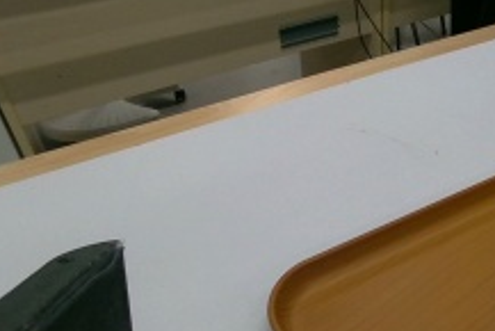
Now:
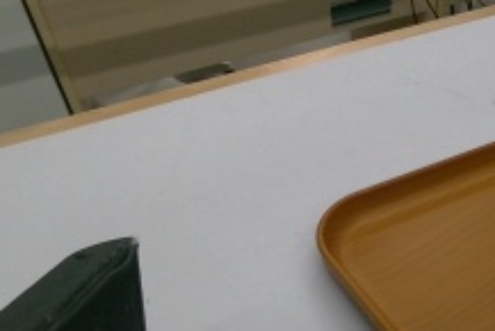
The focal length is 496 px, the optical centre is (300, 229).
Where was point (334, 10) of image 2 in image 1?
[282, 33]
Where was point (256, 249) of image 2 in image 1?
[208, 321]
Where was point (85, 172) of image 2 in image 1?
[29, 233]
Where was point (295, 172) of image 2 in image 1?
[246, 231]
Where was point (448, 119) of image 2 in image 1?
[394, 171]
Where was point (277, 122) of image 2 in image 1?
[227, 174]
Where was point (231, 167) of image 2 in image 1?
[182, 226]
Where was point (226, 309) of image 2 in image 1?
out of view
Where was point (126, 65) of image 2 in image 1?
[72, 89]
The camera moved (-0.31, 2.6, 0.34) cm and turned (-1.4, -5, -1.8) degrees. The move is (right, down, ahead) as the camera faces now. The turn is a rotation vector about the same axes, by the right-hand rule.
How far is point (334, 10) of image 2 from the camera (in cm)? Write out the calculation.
Same point in image 1: (282, 33)
Lens distortion: small
Without the rotation = (282, 33) rotated by (1.4, 5, 1.8) degrees = (332, 19)
Parallax in y = 19 − 10 = 9 px, too small to triangulate
Estimated depth ≈ 145.1 cm
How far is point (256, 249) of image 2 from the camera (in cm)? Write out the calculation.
Same point in image 1: (208, 321)
Lens distortion: small
Without the rotation = (208, 321) rotated by (1.4, 5, 1.8) degrees = (250, 305)
Parallax in y = 305 − 249 = 56 px
Pixels from centre = 305 − 229 = 76 px
Depth = (focal length × move down − pixels from centre × move ahead) / parallax = (496 × 2.6 − 76 × 0.34) / 56 = (1289.6 − 25.84) / 56 = 1263.76 / 56 = 22.6 cm
